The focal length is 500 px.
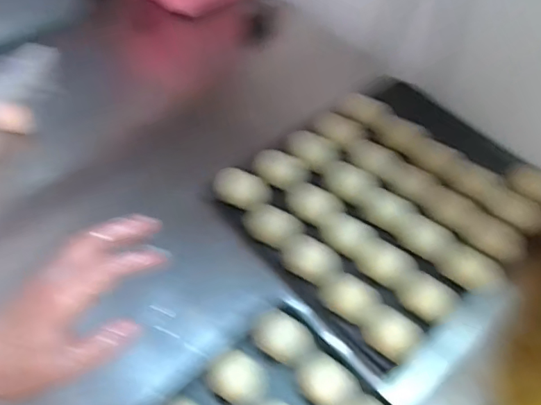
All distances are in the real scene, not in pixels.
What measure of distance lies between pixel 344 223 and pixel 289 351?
186mm

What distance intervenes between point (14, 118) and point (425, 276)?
2.063 feet

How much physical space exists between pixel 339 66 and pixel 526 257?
490mm

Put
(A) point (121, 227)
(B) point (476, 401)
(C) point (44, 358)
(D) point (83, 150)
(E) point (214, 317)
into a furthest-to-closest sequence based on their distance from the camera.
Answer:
(D) point (83, 150), (B) point (476, 401), (E) point (214, 317), (A) point (121, 227), (C) point (44, 358)

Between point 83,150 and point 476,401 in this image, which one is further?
point 83,150

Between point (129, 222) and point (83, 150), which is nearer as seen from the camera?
point (129, 222)

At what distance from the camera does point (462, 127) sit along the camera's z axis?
94.2 cm

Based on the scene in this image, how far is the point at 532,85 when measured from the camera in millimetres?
864

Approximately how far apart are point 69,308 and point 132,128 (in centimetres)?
79.3

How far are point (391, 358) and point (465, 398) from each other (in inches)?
6.08

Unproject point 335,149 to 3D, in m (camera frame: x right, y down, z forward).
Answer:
(0.096, -0.079, 0.758)

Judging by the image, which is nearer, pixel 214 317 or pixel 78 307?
pixel 78 307

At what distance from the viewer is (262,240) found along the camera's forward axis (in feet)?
2.188

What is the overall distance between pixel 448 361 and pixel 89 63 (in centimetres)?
81.8

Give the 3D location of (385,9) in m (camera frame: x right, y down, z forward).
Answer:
(0.201, -0.342, 0.906)

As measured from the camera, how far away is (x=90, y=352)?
1.061 feet

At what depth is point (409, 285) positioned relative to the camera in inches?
25.21

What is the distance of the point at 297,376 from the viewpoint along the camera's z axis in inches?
22.29

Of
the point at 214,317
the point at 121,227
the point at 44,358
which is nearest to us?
the point at 44,358

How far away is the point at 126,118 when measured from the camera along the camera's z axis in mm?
1054

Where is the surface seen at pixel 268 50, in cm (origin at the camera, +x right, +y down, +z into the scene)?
(-0.5, -30.2, 100.0)

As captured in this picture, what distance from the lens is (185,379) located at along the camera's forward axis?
55.5 centimetres

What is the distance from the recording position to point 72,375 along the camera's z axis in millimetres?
327
